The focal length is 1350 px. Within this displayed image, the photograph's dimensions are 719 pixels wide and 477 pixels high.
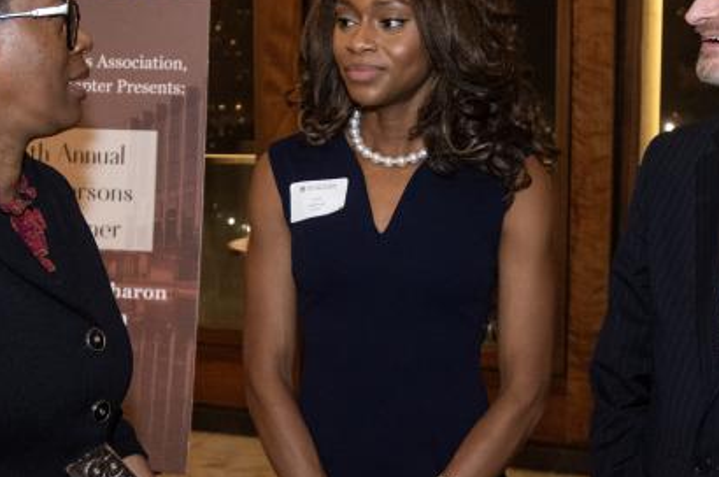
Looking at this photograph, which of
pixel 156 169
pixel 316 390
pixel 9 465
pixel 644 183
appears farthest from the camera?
pixel 156 169

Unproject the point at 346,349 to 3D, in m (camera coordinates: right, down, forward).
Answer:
(-0.02, 0.19, 2.28)

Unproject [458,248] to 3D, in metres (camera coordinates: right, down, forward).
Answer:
(0.16, 0.02, 2.25)

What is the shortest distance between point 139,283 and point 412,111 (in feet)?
5.45

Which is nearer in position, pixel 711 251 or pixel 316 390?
pixel 711 251

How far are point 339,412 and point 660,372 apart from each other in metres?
0.64

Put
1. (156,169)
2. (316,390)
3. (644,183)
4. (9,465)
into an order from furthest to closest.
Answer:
(156,169)
(316,390)
(644,183)
(9,465)

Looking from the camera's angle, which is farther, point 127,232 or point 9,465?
point 127,232

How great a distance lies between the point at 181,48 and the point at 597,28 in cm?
286

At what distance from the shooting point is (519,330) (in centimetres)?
226

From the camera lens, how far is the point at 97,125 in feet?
12.4

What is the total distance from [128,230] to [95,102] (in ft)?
1.18

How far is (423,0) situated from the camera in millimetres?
2251

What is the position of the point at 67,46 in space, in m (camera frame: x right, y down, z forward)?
(-0.38, -0.25, 1.76)

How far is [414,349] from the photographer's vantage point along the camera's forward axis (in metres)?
2.25

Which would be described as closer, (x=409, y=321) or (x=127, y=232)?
(x=409, y=321)

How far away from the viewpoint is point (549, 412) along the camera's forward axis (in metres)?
6.21

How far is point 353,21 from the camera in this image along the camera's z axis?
2.29 meters

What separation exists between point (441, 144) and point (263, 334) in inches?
17.7

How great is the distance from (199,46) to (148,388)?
3.13ft

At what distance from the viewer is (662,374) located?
1.84m

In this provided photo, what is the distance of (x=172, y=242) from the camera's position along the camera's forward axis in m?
3.74

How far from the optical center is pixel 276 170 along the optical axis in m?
2.36
